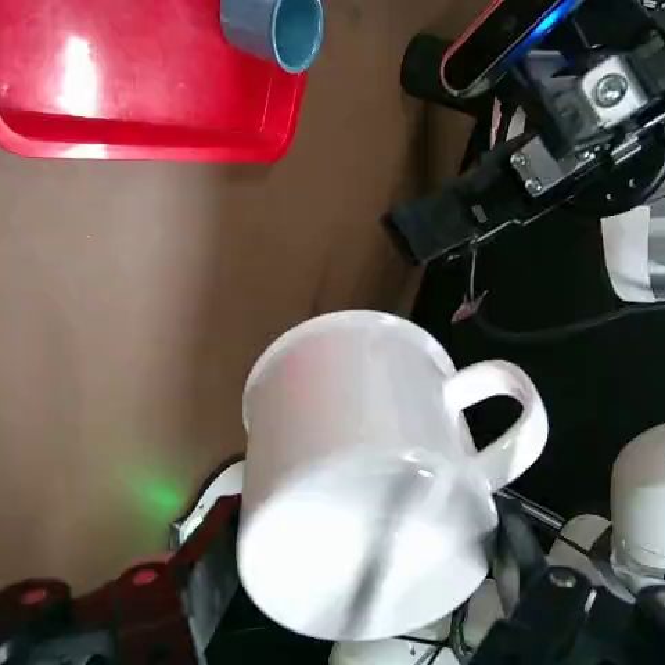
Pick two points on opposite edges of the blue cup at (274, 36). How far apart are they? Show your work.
Real span ≈ 9.1 cm
Edge pixels: (226, 36), (322, 36)
Span in the image = 322 − 226 = 96 px
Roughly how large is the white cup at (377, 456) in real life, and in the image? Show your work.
Real span ≈ 8.9 cm
Edge pixels: (304, 633), (428, 334)
Span in the image = √((428 − 304)² + (633 − 334)²) = 324 px
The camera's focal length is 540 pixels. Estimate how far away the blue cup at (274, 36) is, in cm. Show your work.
Distance from the camera = focal length × real span / span in the image = 540 × 9.1 / 96 = 51.2 cm
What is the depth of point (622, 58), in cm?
21.1
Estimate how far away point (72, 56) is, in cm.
39.3
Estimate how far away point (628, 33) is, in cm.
21.1
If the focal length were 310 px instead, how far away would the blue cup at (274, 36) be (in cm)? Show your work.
Distance from the camera = focal length × real span / span in the image = 310 × 9.1 / 96 = 29.4 cm
